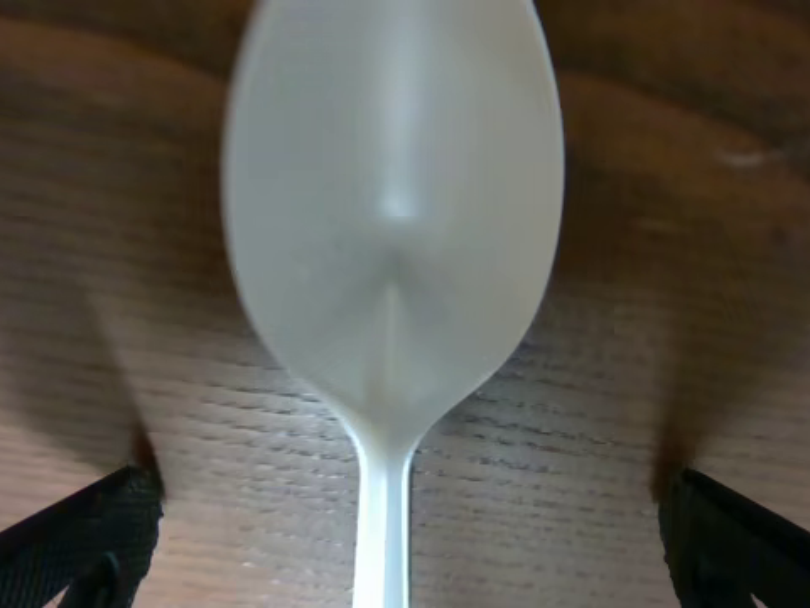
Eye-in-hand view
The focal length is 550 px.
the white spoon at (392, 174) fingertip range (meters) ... 0.06
